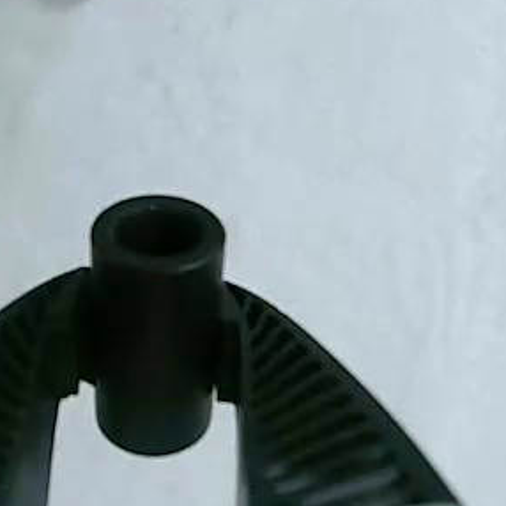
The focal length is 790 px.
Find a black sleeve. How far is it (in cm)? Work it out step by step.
Pixel: (156, 322)
Endpoints: (149, 197), (163, 455)
Span in pixels = sqrt((163 - 149)**2 + (455 - 197)**2) = 258 px
Actual span ~ 4.4 cm
Distance from the camera = focal length * actual span / span in pixels = 790 * 4.4 / 258 = 13.5 cm
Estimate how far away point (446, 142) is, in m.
0.268
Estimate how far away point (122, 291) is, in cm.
12.1
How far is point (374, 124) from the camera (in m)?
0.265
